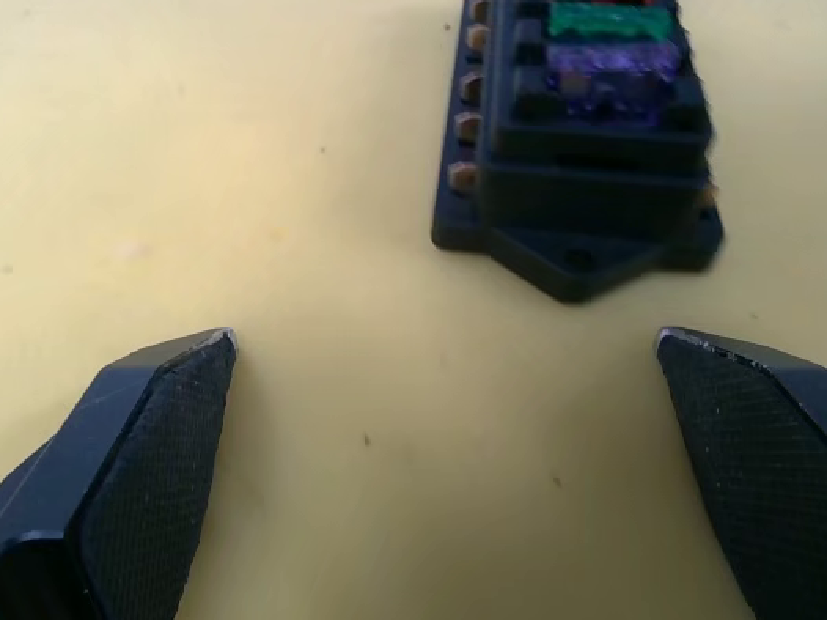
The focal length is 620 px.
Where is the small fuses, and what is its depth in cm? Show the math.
Location: (609, 21)
Edge pixels: (549, 18), (672, 22)
Apparent span = sqrt((672 - 549)^2 + (22 - 18)^2) = 123 px
Real span: about 2.1 cm
Depth = focal length * real span / apparent span = 620 * 2.1 / 123 = 10.6 cm
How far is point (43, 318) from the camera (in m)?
0.11
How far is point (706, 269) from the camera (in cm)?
11.3
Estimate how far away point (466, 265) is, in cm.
11.2
